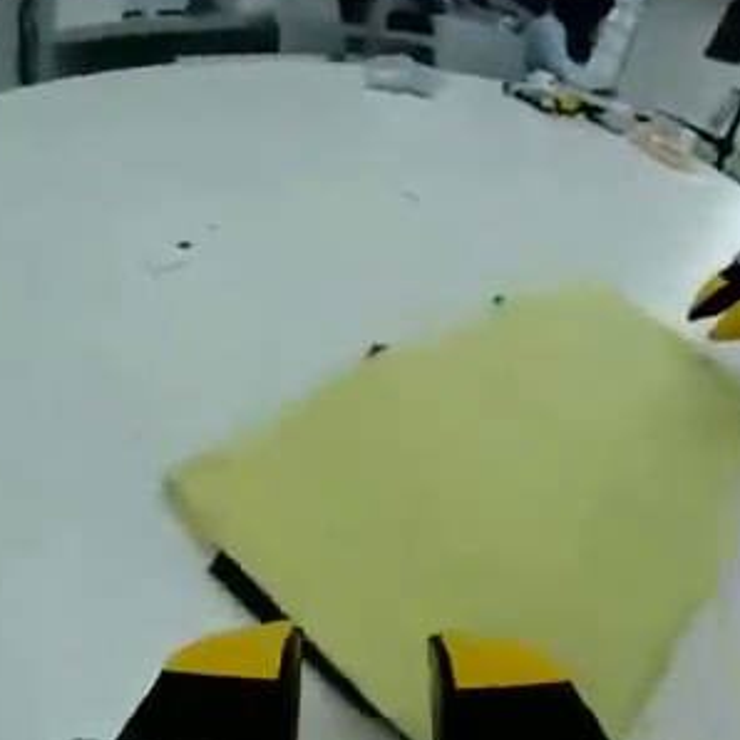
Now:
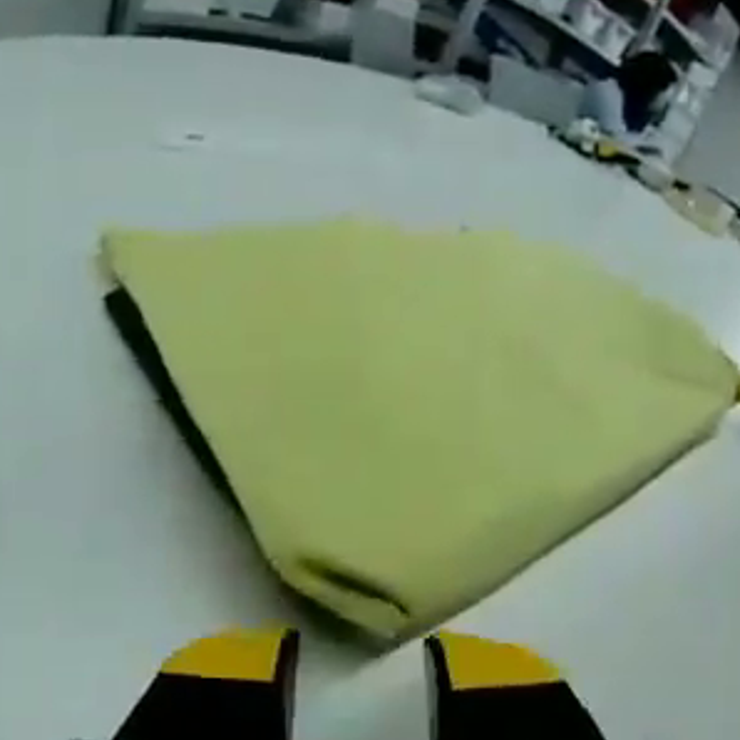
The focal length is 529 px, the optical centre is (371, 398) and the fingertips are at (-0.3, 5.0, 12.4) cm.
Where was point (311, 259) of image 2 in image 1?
[356, 423]
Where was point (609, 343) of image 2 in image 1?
[620, 371]
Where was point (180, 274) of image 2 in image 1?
[249, 488]
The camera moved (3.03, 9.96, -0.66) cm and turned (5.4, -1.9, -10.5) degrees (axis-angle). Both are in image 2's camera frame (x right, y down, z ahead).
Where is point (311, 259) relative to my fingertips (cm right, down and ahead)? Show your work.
In image 1: (356, 423)
Lens distortion: small
Corrected for the turn = (356, 423) rotated by (-5.4, 1.9, 10.5) degrees = (364, 471)
Parallax in y = 471 − 259 = 212 px
Pixels from centre = 471 − 398 = 73 px
Depth = (focal length × move down − pixels from centre × move ahead) ÷ parallax = (529 × 9.96 − 73 × (-0.66)) ÷ 212 = (5268.84 − (-48.18)) ÷ 212 = 5317.02 ÷ 212 = 25.1 cm
Right of the camera ≈ -2.9 cm
Down from the camera ≈ -6.8 cm
From the fingertips = (right, down, depth) − fingertips = (-2.9, -6.8, 25.1) − (-0.3, 5.0, 12.4) = (-2.6, -11.8, 12.7) cm
Between the fingers? no
